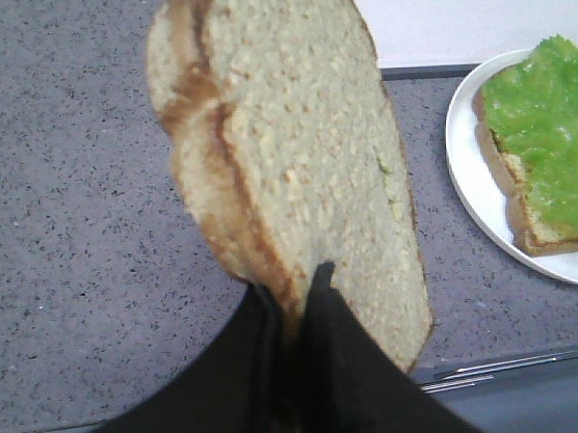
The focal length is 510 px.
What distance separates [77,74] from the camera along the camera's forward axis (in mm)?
349

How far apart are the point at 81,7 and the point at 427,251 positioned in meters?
0.300

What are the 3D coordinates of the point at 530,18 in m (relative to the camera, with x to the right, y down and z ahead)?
(0.194, -0.159, 0.406)

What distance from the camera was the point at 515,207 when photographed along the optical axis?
0.320 metres

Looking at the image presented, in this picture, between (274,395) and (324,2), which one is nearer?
(274,395)

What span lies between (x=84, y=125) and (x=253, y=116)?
25.8 cm

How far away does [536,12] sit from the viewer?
409mm

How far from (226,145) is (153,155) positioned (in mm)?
239

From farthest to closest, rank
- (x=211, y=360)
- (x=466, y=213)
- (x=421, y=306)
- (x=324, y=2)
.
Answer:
(x=466, y=213)
(x=421, y=306)
(x=324, y=2)
(x=211, y=360)

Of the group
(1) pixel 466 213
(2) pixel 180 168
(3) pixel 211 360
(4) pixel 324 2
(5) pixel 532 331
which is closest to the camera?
(3) pixel 211 360

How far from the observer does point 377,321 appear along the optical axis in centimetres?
15.0

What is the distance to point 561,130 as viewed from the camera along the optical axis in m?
0.316

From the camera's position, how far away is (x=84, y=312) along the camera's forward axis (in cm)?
28.2

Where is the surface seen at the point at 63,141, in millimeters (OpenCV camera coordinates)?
(-142, -47, 326)

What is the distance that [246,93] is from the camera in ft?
0.358

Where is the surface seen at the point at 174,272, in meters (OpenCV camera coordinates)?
(-0.066, 0.032, 0.296)

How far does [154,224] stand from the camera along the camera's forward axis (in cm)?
30.7

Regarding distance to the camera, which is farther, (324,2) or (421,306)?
(421,306)

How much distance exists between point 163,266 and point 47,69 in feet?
0.543

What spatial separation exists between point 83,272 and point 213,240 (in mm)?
209

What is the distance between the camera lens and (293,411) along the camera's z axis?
0.362 ft

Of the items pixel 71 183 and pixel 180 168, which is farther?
pixel 71 183

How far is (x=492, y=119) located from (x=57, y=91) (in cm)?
28.9
